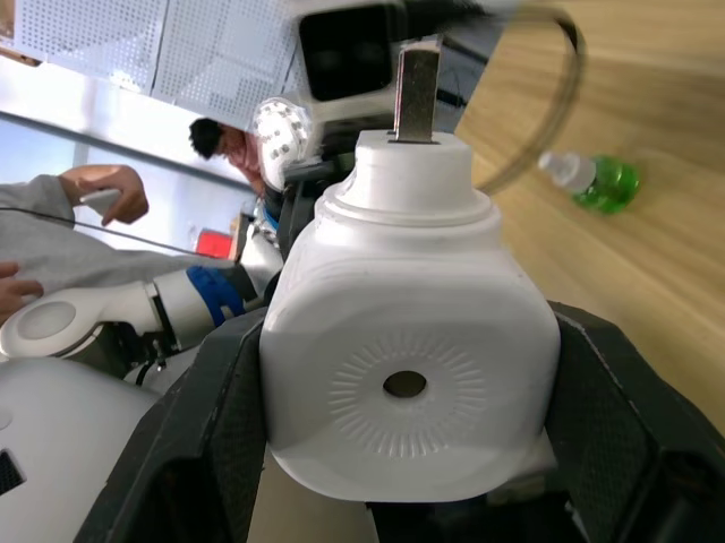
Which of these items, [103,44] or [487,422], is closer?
[487,422]

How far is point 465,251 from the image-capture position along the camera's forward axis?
3.09 inches

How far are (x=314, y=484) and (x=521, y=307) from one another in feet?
0.183

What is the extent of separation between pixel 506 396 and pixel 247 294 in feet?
1.056

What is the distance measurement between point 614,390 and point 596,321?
0.019m

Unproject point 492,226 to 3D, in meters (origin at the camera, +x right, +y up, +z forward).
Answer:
(0.023, 0.008, 0.080)

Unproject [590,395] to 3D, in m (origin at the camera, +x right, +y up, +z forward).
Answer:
(0.037, -0.020, 0.072)

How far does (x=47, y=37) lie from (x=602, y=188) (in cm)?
161.7

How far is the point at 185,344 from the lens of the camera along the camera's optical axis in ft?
1.172

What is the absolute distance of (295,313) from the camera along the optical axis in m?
0.075

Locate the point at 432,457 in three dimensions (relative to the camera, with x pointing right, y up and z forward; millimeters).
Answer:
(14, -38, 91)

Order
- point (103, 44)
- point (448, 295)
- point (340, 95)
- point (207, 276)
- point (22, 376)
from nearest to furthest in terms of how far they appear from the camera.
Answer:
point (448, 295), point (340, 95), point (22, 376), point (207, 276), point (103, 44)

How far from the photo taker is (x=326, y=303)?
7.4cm

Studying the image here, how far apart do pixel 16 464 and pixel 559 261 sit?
0.423 meters

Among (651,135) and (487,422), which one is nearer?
(487,422)

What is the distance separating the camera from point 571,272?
0.390 m

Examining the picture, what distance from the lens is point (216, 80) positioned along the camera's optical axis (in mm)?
1431

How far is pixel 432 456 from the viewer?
9.1 centimetres

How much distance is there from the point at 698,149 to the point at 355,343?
344 millimetres

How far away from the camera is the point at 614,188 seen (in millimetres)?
344

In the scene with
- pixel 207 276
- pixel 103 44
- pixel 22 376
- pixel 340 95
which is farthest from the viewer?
pixel 103 44

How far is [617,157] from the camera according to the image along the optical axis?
1.213 ft

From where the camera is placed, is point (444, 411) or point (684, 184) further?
point (684, 184)
